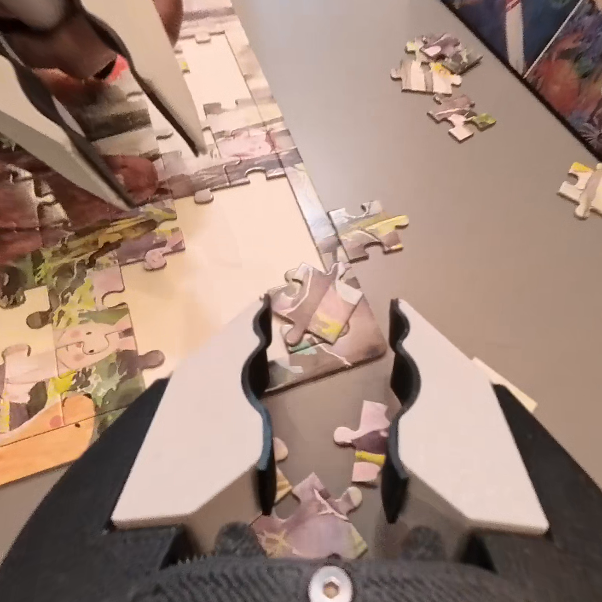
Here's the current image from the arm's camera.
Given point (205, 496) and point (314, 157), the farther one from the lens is point (314, 157).
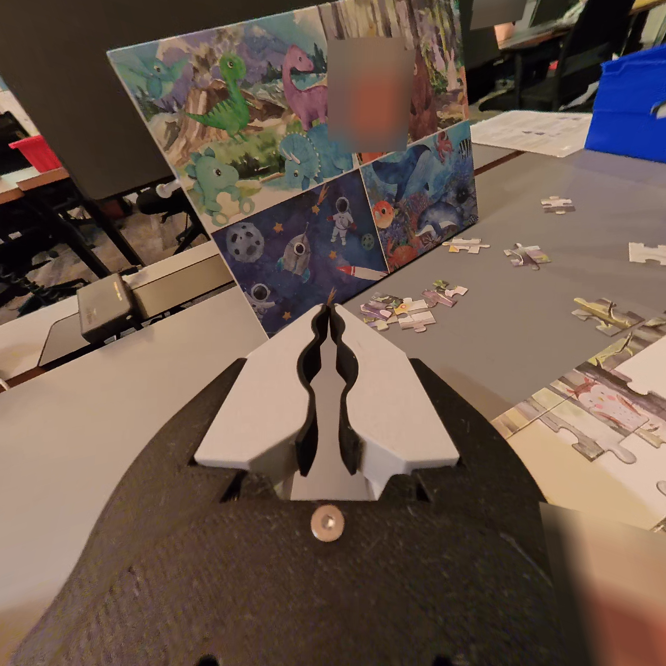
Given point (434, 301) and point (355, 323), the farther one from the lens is point (434, 301).
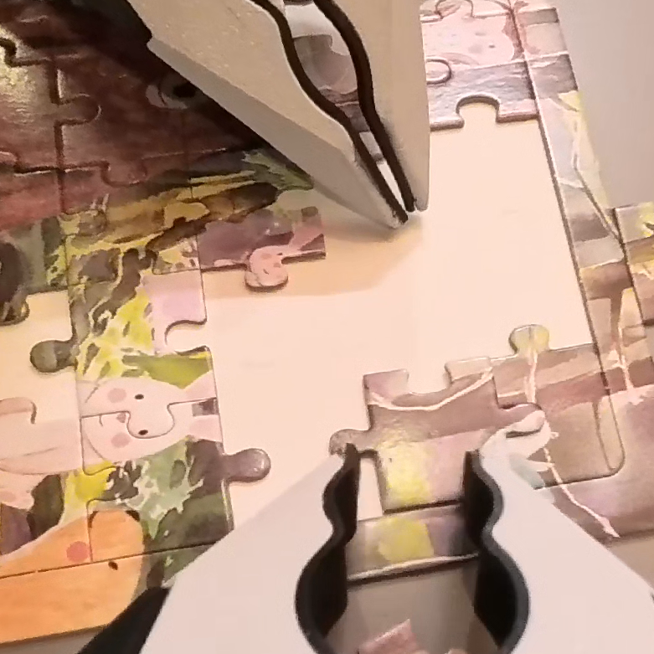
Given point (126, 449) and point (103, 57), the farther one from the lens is point (103, 57).
